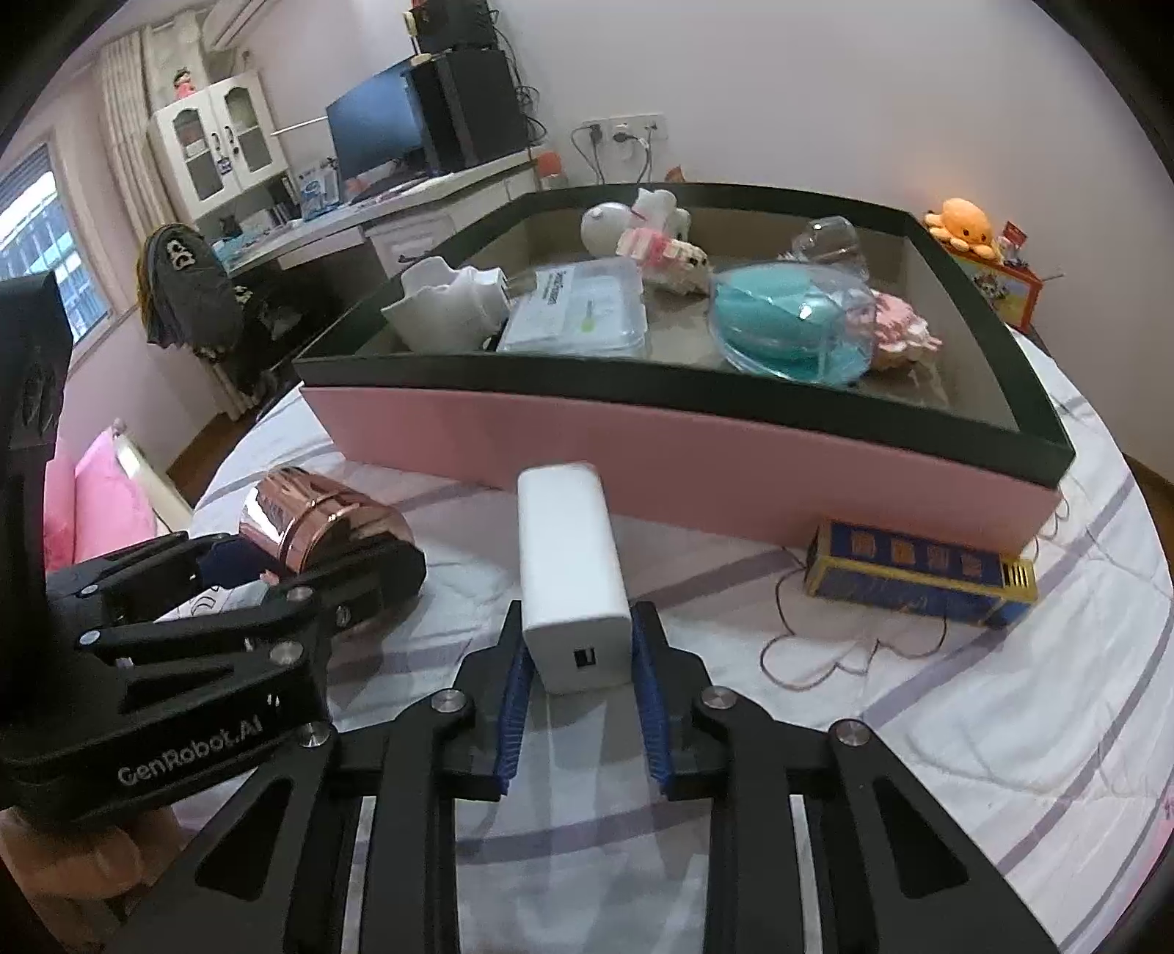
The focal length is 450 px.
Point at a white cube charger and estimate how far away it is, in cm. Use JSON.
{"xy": [577, 617], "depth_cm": 8.9}
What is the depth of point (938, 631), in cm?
9.9
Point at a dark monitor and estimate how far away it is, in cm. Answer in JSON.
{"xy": [393, 137], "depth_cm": 106.0}
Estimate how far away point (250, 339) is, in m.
1.292
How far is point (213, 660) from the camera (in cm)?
6.1
